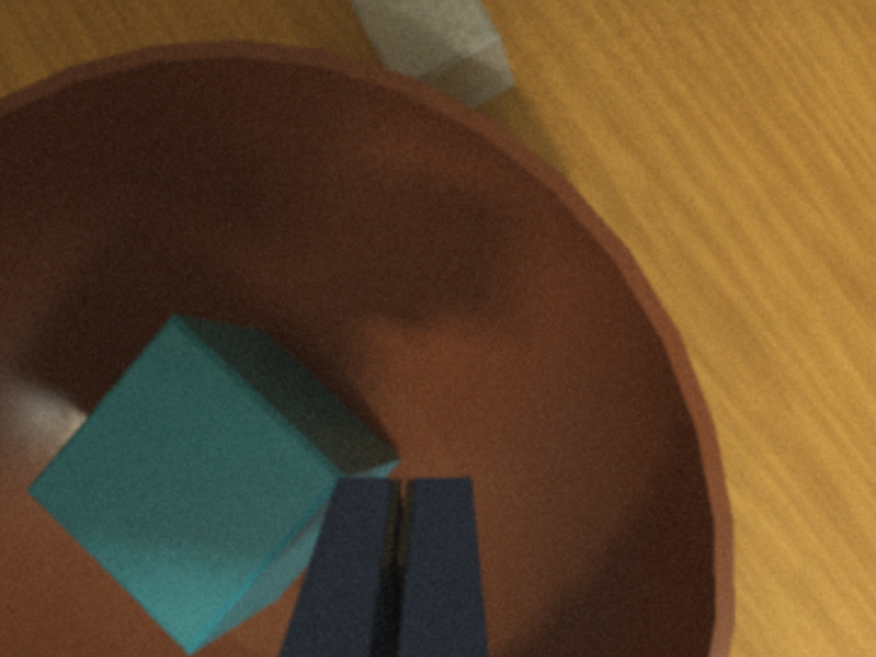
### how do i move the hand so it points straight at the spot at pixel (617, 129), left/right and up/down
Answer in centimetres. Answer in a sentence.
In its own frame, the gripper should go toward the spot at pixel (617, 129) by 4.4 cm to the right and 3.2 cm up.

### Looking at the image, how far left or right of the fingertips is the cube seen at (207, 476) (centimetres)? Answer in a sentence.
The TCP must translate sideways to align with the cube seen at (207, 476), by 4.0 cm to the left.

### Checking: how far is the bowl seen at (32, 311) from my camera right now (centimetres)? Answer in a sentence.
By my estimate, the bowl seen at (32, 311) is 19.2 cm from the camera.

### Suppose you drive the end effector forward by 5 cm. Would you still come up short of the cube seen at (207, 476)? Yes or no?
No

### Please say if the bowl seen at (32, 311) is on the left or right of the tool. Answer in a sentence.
The bowl seen at (32, 311) is positioned to the gripper's left.

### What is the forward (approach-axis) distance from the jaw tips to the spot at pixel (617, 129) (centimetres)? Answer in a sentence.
Moving straight along its axis, the tool tip reaches the level of the spot at pixel (617, 129) after 10.8 cm.

